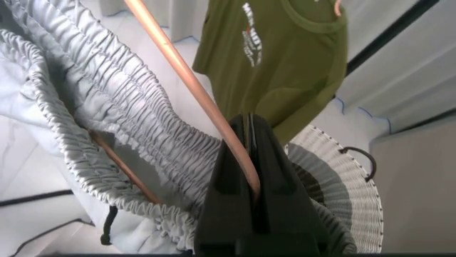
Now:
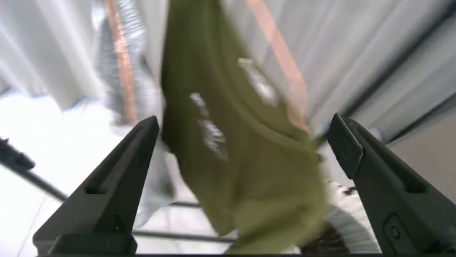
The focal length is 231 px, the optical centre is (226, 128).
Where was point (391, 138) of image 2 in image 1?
[397, 130]
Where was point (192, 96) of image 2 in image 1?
[245, 4]
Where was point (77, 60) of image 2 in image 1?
out of view
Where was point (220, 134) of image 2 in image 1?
[258, 41]
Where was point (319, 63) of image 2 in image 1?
[356, 35]
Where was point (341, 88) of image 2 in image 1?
[368, 68]
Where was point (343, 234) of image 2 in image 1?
[325, 192]
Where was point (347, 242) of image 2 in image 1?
[326, 199]
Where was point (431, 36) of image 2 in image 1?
out of view
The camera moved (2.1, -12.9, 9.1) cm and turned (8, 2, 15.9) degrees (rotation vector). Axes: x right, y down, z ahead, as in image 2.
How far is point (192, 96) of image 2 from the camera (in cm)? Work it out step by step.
Same point in image 1: (245, 4)
Lens distortion: small
With the camera's turn undone = (245, 4) rotated by (-8, -2, -15.9) degrees = (208, 43)
Shift in y = 43 - 96 = -53 px
Pixels from centre = 43 - 128 = -85 px
Depth = (focal length * move down - pixels from centre * move ahead) / shift = (231 * (-12.9) - (-85) * 9.1) / (-53) = (-2979.9 - (-773.5)) / (-53) = -2206.4 / (-53) = 41.6 cm
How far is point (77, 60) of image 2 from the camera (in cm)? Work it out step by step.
Same point in image 1: out of view, so can't triangulate
Depth ≈ 112.1 cm
